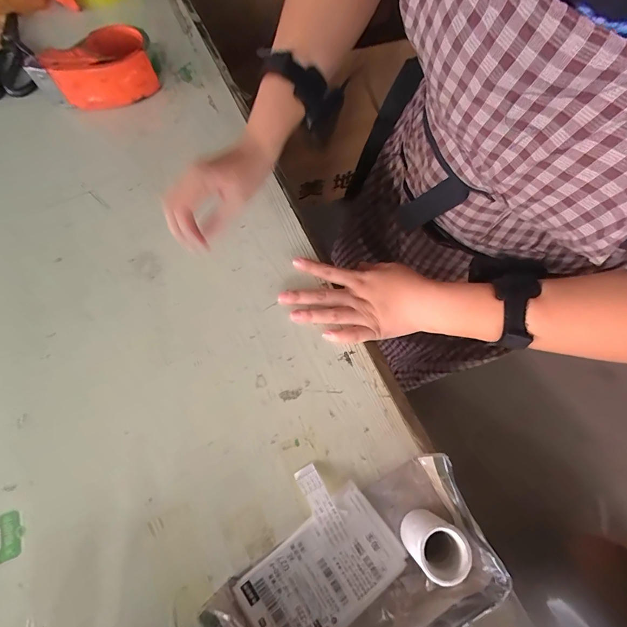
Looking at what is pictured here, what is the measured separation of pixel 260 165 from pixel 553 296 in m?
0.314

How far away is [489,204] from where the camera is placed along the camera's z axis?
0.360 metres

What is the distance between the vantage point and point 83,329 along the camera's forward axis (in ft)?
1.306

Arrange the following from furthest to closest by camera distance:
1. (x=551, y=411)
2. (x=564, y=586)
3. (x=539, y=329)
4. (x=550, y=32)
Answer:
(x=551, y=411) > (x=564, y=586) > (x=539, y=329) > (x=550, y=32)

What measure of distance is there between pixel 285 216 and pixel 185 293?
157mm

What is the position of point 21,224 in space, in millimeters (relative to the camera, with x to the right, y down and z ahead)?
(-363, -111, 429)

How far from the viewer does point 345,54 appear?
1.235 ft

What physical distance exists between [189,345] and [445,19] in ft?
1.162

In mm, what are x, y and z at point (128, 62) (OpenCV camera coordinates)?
(-255, -346, 476)

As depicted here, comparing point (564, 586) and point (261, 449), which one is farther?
point (564, 586)

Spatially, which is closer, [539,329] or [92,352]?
[539,329]

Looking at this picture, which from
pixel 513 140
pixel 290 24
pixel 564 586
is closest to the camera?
pixel 513 140

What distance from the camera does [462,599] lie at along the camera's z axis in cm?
27.3

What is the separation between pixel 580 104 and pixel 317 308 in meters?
0.272

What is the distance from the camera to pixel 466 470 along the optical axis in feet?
4.649

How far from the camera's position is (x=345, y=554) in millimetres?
315

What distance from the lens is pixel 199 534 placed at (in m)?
0.323

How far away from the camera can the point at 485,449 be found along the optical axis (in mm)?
1449

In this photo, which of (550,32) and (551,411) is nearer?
(550,32)

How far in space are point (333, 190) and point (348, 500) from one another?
1028mm

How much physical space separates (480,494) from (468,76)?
5.053 feet

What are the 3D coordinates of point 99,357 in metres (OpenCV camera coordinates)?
(-0.238, 0.049, 0.384)

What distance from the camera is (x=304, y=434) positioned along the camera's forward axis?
0.354 meters
